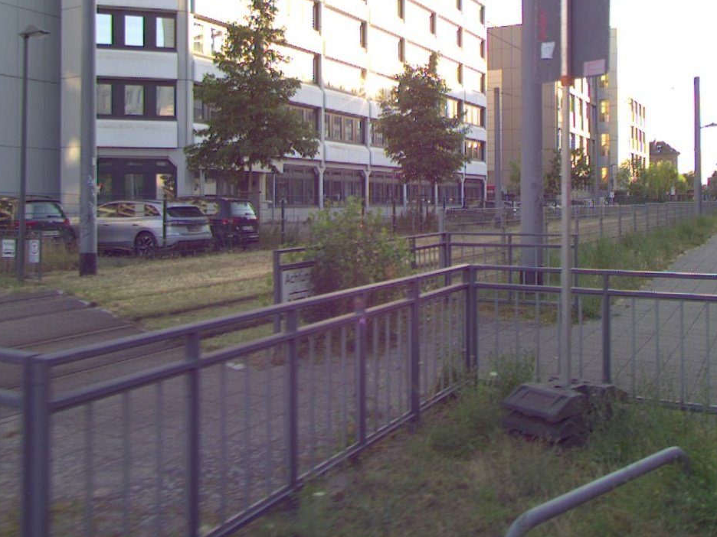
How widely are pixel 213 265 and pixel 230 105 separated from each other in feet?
28.0

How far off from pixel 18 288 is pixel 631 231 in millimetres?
15057

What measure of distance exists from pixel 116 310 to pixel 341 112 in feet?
130

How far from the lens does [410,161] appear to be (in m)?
35.8

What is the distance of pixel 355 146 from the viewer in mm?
49370

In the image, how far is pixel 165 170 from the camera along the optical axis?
35.7 m

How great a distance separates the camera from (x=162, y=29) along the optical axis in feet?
115

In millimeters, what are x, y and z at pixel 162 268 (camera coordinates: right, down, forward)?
(-4159, -12, 16178)

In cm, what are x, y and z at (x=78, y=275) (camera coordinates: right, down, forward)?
(-541, 10, 1479)

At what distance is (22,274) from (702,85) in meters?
28.4

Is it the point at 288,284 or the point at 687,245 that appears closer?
the point at 288,284

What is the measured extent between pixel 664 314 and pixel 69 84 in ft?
104

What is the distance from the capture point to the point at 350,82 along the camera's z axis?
164 feet

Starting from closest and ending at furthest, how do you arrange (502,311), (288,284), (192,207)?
(288,284) → (502,311) → (192,207)

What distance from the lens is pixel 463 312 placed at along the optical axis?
30.7 ft

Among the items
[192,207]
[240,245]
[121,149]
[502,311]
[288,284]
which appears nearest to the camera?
[288,284]

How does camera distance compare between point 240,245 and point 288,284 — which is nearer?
point 288,284

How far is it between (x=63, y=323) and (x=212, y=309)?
1.79 m

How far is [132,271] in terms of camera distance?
15.8 m

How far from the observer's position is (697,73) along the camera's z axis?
31.8 metres

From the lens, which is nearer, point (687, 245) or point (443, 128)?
point (687, 245)

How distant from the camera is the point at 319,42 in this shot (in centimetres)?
4507

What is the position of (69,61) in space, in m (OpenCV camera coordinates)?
(-13.48, -9.30, 34.65)
